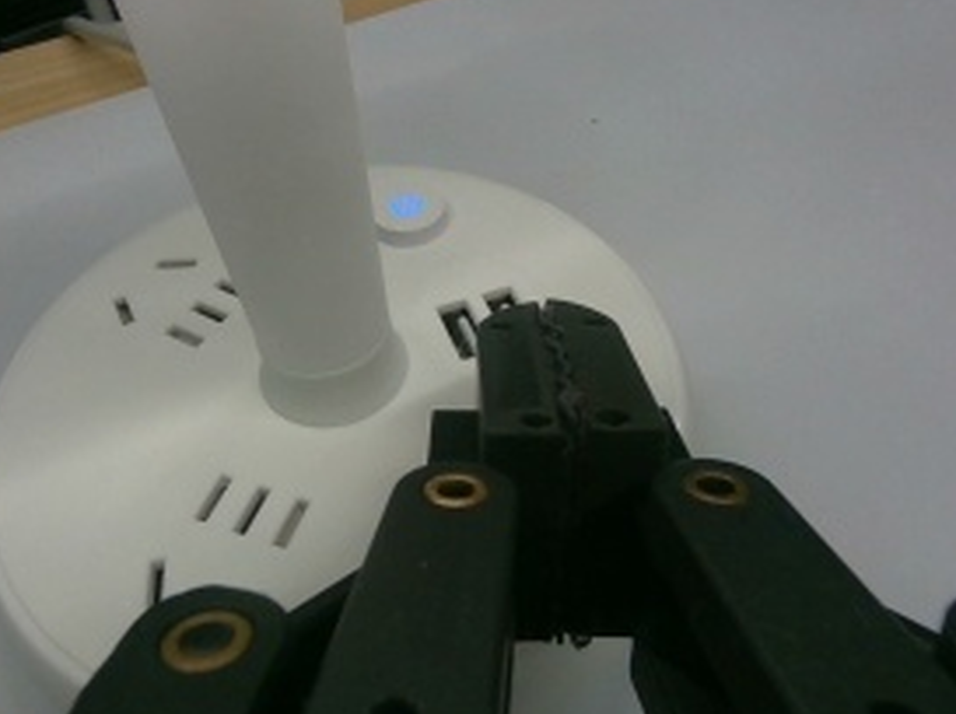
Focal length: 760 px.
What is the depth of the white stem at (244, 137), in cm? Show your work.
Real size ≈ 2.1 cm
Endpoints: (184, 163), (356, 92)
Size in pixels = sqrt((356 - 184)^2 + (163 - 92)^2) = 186 px
Distance = focal length * real size / size in pixels = 760 * 2.1 / 186 = 8.6 cm
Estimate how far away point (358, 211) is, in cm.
9.7
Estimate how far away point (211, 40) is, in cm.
7.2
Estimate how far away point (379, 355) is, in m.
0.117
